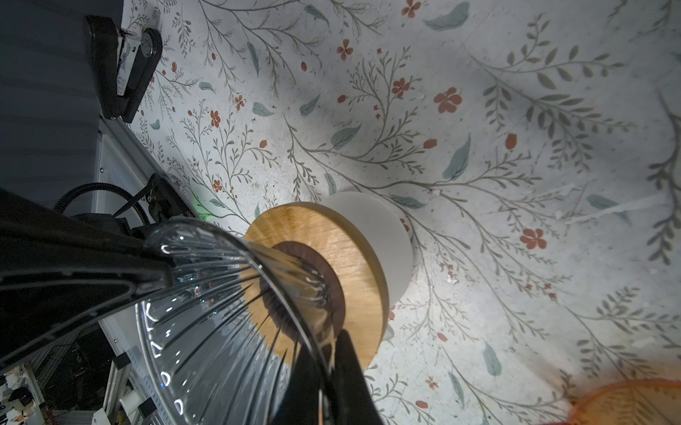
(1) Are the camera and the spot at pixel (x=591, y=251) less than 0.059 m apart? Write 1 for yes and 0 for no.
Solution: 0
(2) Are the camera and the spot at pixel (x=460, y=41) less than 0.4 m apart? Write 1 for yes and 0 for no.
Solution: 1
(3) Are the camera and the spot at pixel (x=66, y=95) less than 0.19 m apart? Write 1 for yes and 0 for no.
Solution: 0
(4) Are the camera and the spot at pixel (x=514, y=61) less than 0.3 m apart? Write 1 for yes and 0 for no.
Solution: 1
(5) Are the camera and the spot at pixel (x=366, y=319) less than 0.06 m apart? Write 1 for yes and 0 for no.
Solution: 0
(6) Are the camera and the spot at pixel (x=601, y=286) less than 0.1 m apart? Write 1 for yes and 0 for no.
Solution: 0
